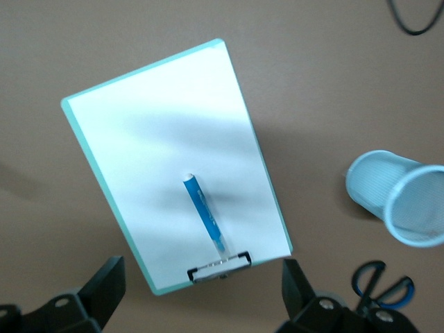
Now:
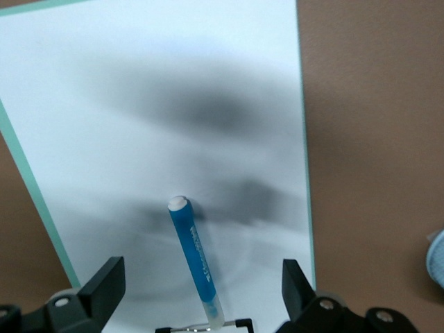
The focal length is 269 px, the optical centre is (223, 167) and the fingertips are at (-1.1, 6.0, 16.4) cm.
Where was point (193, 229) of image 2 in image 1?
[199, 191]
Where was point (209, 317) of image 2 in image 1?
[219, 252]
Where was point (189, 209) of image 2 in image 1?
[194, 179]
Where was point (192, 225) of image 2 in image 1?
[198, 189]
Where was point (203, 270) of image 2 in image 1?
[210, 218]
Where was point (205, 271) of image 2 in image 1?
[211, 218]
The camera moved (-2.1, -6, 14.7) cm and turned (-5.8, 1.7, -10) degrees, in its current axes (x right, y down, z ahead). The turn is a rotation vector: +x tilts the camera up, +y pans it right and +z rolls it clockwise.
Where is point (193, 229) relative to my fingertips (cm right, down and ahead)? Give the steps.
In image 1: (199, 191)
Lens distortion: small
With the camera's turn undone = (199, 191) rotated by (5.8, -1.7, 10) degrees = (190, 159)
Disparity in y = 159 - 229 = -70 px
Pixels from centre = 159 - 167 = -8 px
Depth = (focal length · move down - pixels from centre · move ahead) / disparity = (269 · (-6) - (-8) · 14.7) / (-70) = (-1614 - (-117.6)) / (-70) = -1496.4 / (-70) = 21.4 cm
Right of the camera = (x - centre x) · depth / focal length = (193 - 223) · 21.4 / 269 = -2.4 cm
Down from the camera = (y - centre y) · depth / focal length = (229 - 167) · 21.4 / 269 = 4.9 cm
From the fingertips = (right, down, depth) - fingertips = (-2.4, 4.9, 21.4) - (-1.1, 6.0, 16.4) = (-1.3, -1.1, 5.0) cm
Would closing now pinch that exact spot? no
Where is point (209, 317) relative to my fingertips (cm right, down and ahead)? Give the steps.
In image 1: (219, 252)
Lens distortion: small
With the camera's turn undone = (219, 252) rotated by (5.8, -1.7, 10) degrees = (199, 221)
Disparity in y = 221 - 317 = -96 px
Pixels from centre = 221 - 167 = 54 px
Depth = (focal length · move down - pixels from centre · move ahead) / disparity = (269 · (-6) - 54 · 14.7) / (-96) = (-1614 - 793.8) / (-96) = -2407.8 / (-96) = 25.1 cm
Right of the camera = (x - centre x) · depth / focal length = (209 - 223) · 25.1 / 269 = -1.3 cm
Down from the camera = (y - centre y) · depth / focal length = (317 - 167) · 25.1 / 269 = 14.0 cm
From the fingertips = (right, down, depth) - fingertips = (-1.3, 14.0, 25.1) - (-1.1, 6.0, 16.4) = (-0.2, 8.0, 8.7) cm
Would closing now pinch that exact spot? no
